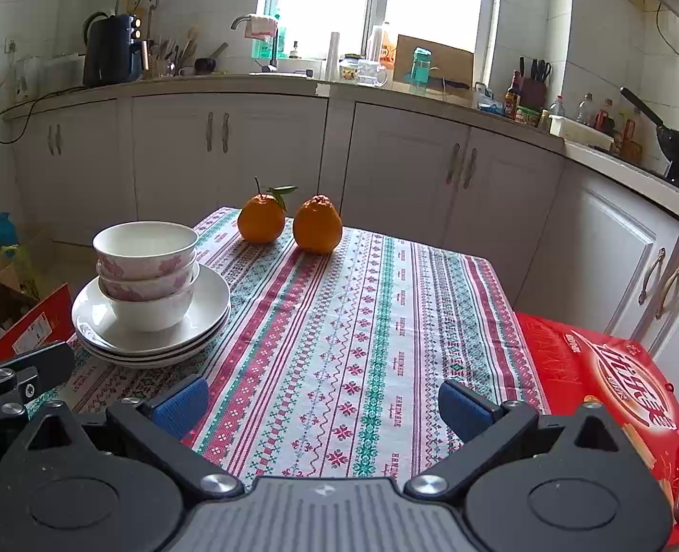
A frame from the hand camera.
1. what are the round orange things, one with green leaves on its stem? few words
Two orange citrus fruits
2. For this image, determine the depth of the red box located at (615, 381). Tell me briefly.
Maybe 0.410 m.
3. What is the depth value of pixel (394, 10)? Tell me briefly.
About 1.317 m from the camera.
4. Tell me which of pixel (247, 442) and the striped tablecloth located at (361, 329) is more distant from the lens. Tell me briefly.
The striped tablecloth located at (361, 329), by depth.
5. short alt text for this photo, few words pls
Robot gripper facing a kitchen table
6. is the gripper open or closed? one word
Open
